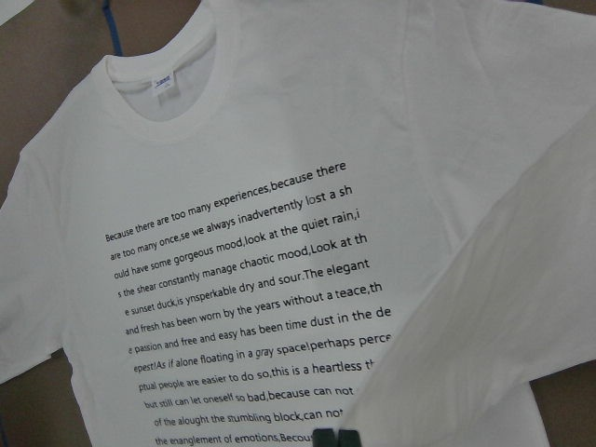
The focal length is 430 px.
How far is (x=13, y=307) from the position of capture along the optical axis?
0.599 meters

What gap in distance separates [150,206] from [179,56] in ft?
0.543

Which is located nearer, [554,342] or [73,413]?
[554,342]

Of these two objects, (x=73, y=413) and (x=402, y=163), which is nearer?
(x=402, y=163)

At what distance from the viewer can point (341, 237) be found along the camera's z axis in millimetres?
394

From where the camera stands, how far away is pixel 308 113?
0.399 meters

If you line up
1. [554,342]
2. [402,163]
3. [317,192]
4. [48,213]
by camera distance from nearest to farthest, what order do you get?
[554,342], [402,163], [317,192], [48,213]

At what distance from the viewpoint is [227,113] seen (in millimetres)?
436

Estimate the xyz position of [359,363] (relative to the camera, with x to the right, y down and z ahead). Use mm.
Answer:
(56, 130, 397)

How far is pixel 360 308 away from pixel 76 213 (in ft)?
1.221

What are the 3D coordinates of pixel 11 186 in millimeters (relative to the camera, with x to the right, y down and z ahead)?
(-390, -48, 582)

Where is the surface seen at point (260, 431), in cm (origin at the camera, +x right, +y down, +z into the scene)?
(-4.1, 21.9, 45.0)

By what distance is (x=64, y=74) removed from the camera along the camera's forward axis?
0.525 m

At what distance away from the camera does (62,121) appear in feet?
1.749

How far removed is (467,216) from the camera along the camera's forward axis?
352 mm

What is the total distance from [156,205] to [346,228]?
8.79 inches

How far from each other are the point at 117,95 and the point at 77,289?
0.246 metres

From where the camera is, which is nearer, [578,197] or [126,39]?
[578,197]

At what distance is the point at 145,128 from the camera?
0.480 m

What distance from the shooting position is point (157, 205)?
48.1 centimetres

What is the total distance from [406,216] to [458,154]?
0.066 meters

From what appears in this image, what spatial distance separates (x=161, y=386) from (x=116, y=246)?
173mm

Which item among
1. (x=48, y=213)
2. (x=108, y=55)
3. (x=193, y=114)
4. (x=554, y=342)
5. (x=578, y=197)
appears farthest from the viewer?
(x=48, y=213)
